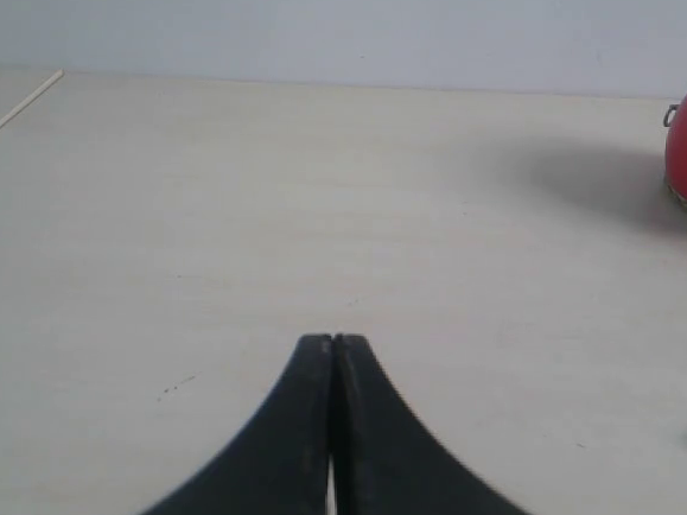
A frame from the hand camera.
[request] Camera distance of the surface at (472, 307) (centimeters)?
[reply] Estimated at 38.8 centimeters.
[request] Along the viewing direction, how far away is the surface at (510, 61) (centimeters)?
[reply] Somewhere near 64.4 centimeters.
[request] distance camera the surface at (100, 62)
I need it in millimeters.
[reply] It's 658 millimeters away.
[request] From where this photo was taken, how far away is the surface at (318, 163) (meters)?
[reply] That's 0.529 meters.
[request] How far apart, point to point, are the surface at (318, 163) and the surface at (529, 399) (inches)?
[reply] Straight line: 11.2 inches.
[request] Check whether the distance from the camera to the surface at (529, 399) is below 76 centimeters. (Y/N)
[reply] Y
